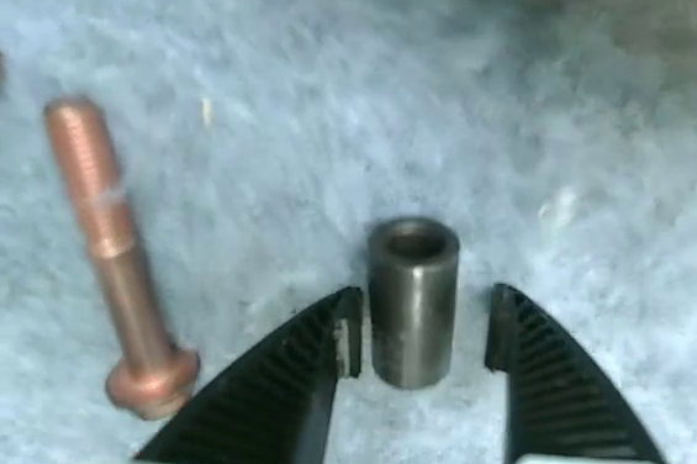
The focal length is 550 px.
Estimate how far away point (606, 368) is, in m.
0.134
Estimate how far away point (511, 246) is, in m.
0.115
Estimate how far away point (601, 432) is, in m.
0.083
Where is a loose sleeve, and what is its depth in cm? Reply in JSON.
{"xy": [412, 300], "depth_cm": 10.5}
